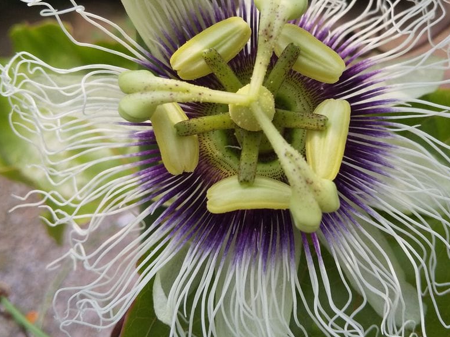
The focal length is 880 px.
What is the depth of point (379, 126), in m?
0.14
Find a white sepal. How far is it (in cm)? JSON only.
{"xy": [255, 323], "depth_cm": 12.4}
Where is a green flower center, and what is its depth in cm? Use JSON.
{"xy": [252, 112], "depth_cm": 12.3}
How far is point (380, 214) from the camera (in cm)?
13.5
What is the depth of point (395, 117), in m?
0.14
